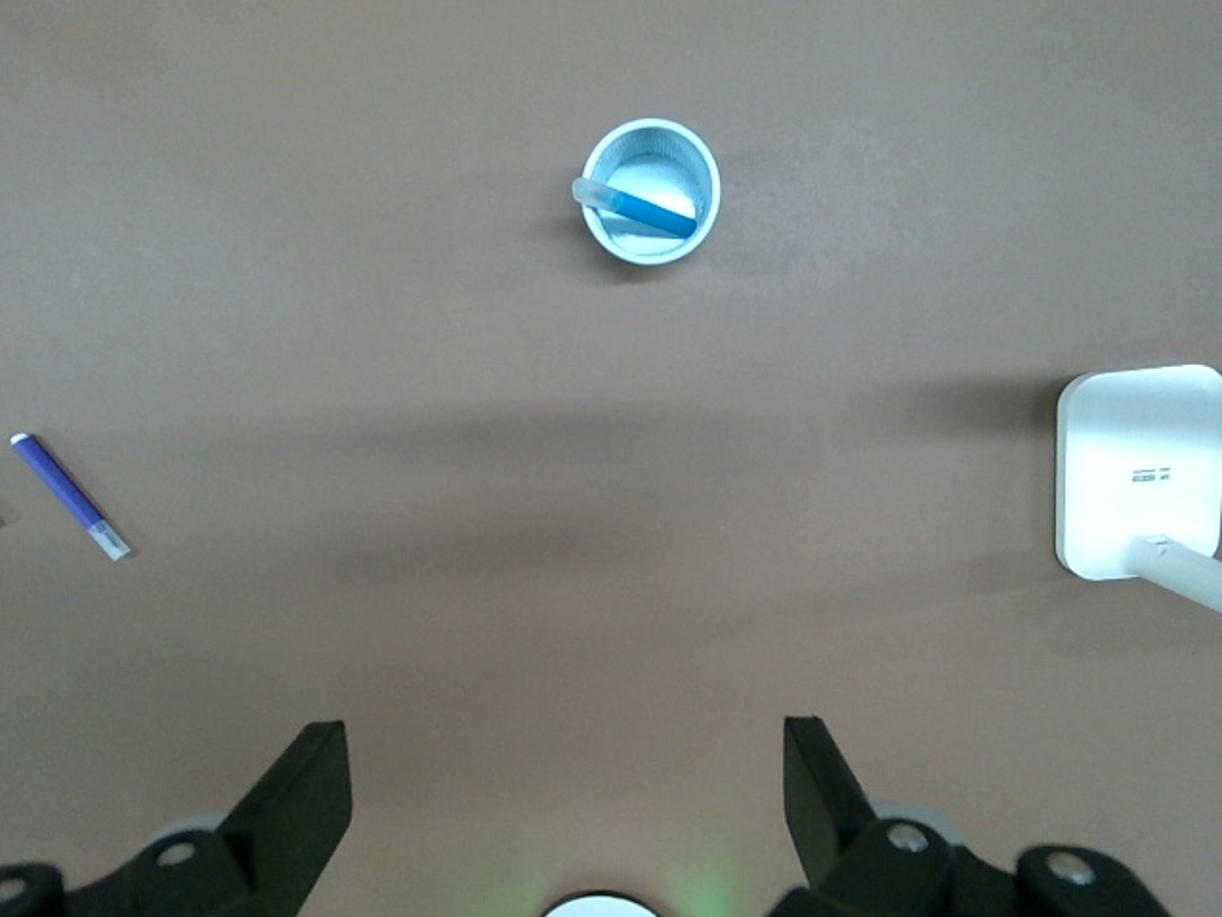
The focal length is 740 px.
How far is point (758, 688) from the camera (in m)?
0.65
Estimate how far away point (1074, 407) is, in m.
0.57
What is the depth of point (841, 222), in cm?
56.2
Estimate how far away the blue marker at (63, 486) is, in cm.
60.6
